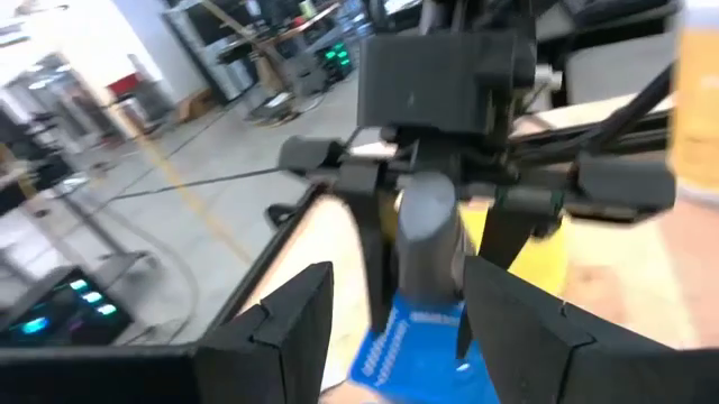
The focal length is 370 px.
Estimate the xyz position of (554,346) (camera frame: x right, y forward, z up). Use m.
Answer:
(0.033, 0.063, -0.025)

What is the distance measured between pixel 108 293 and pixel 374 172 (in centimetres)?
257.6

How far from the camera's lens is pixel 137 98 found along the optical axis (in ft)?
17.55

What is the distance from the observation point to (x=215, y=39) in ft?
14.49

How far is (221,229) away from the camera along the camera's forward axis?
279.5 cm

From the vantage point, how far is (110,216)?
397.1 centimetres

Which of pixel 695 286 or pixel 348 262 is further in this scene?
pixel 348 262

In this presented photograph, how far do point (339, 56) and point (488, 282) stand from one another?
5247 mm

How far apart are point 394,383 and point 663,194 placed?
0.31 meters

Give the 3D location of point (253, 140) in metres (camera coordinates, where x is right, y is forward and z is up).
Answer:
(-1.311, 4.369, 0.779)

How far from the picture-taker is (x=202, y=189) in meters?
3.69

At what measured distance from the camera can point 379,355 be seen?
14.82 inches

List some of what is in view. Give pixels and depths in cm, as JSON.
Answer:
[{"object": "bottle", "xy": [427, 229], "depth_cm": 13.1}]

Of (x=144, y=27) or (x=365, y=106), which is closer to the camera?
(x=365, y=106)

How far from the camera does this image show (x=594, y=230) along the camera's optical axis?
41.8cm

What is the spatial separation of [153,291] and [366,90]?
2.79m

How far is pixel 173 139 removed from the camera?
5636mm

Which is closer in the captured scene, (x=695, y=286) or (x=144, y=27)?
(x=695, y=286)
